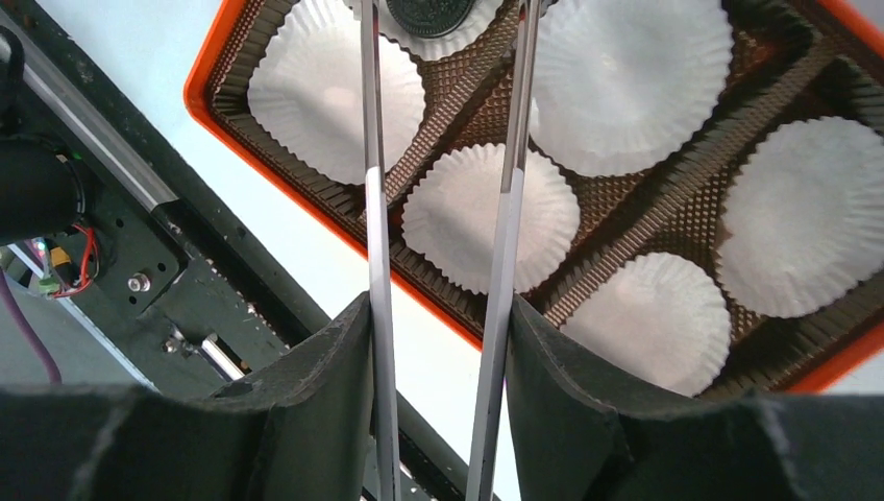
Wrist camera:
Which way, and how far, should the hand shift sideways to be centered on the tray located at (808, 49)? right 14.5cm
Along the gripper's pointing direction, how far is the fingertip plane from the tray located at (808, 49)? 9.1cm
